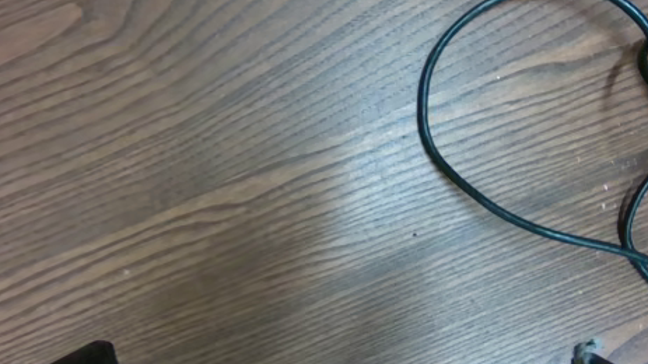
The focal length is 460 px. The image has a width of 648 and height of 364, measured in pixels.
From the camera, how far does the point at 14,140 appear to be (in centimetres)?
25.7

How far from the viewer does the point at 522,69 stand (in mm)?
251

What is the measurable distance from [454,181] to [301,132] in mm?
88

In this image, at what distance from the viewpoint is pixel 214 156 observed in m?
0.25

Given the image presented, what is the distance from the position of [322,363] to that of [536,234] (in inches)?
5.56

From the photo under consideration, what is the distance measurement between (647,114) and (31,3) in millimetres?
345

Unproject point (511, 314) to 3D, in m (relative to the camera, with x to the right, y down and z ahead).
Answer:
(0.107, 0.075, 0.248)

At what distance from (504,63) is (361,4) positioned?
85 millimetres

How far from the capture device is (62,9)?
0.26m

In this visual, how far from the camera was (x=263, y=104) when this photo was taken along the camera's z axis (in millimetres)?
254

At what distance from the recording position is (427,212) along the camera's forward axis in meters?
0.25

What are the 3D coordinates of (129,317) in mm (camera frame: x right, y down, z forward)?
(-107, 75, 253)

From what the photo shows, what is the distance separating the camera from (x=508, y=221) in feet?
0.82

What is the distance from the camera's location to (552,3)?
251mm

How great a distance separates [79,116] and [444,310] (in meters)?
0.23

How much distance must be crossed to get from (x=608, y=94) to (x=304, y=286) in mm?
202

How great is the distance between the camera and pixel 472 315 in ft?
0.82

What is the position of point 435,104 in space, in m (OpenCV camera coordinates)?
(0.062, -0.043, 0.251)
